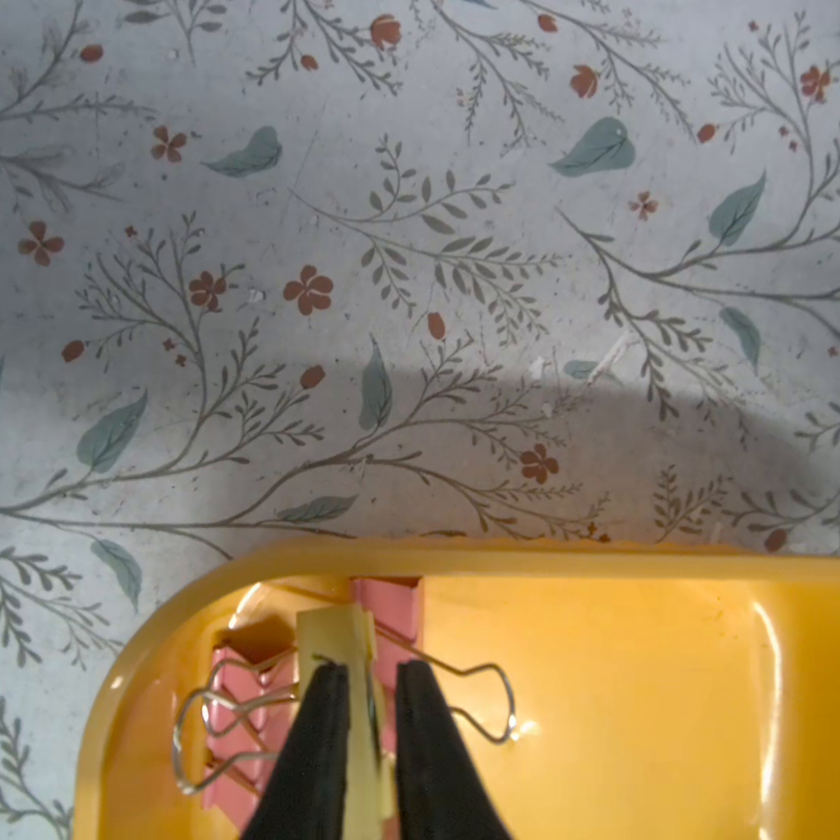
Give the distance from the end effector fingertips to the shallow yellow plastic tray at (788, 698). I need it in millimetres. Leave out the unit.
Answer:
187
